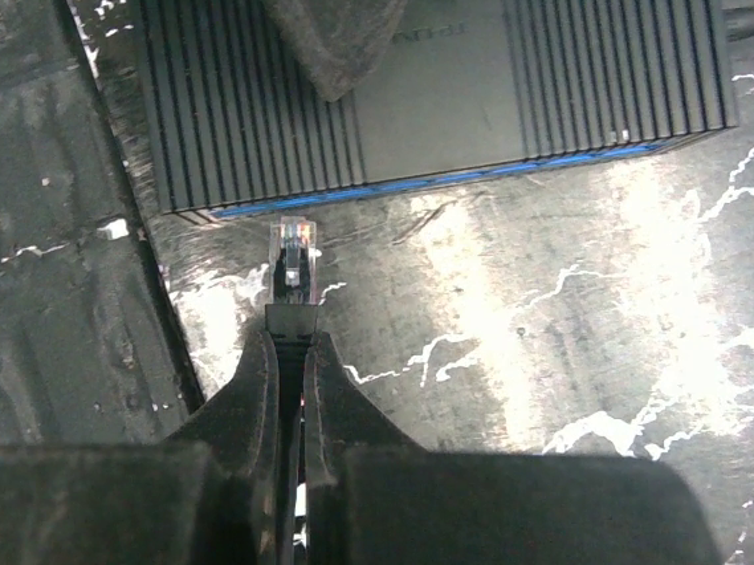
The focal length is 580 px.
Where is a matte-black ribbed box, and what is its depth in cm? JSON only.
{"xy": [555, 65], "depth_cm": 13.5}
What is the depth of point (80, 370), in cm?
16.9
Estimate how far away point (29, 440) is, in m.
0.170
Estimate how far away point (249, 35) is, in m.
0.138
